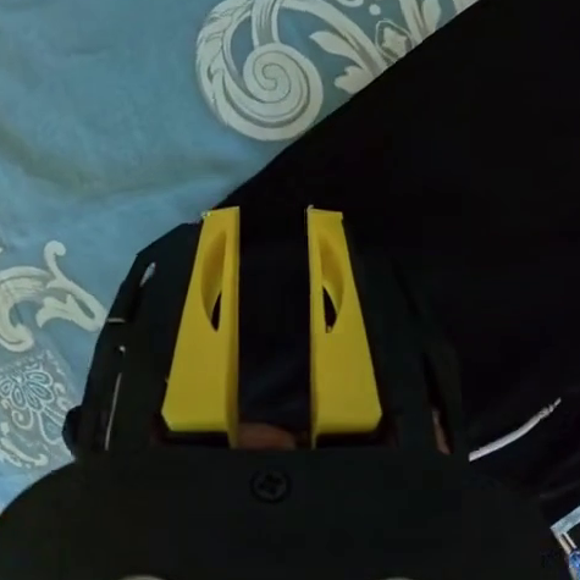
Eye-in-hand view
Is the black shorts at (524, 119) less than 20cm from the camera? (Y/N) Y.
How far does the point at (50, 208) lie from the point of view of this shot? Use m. Its depth is about 0.145m.
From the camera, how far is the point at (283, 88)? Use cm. I'd say 13.7cm.
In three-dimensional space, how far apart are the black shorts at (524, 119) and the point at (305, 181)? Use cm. I get 12.0cm.
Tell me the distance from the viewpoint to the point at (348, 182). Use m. 0.153m or so.
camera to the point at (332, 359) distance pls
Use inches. Its depth is about 3.1in.
